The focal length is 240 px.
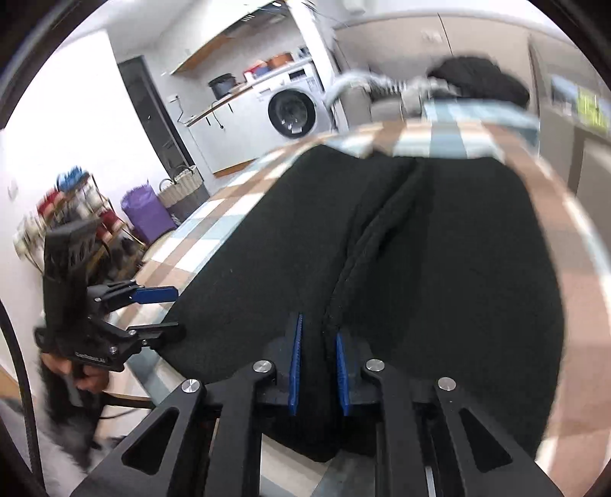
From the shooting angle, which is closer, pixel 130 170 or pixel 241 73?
pixel 130 170

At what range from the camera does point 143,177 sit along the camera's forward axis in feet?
5.815

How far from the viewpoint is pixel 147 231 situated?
5.379 feet

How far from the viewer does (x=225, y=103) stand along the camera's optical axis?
2.519 metres

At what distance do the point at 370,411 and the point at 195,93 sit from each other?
4.643 metres

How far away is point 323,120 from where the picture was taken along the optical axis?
2.026 metres

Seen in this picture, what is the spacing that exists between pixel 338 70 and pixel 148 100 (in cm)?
302.2

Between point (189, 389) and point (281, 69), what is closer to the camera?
point (189, 389)

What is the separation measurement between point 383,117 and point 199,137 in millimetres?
3079

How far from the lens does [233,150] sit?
3.059 m

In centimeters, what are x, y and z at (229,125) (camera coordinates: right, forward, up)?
(-121.2, 276.8, 198.6)

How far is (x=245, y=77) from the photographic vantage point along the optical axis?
2476 mm

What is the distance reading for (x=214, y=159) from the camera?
341.3 cm

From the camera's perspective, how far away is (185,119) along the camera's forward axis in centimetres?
294.5

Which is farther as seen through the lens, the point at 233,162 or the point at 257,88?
the point at 233,162

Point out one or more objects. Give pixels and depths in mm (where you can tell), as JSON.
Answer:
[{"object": "garment", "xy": [438, 249]}, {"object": "purple bag", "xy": [147, 213], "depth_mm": 1635}]

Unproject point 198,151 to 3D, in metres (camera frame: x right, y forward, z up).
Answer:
(-2.008, 3.370, 1.971)

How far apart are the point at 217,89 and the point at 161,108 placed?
1055 millimetres
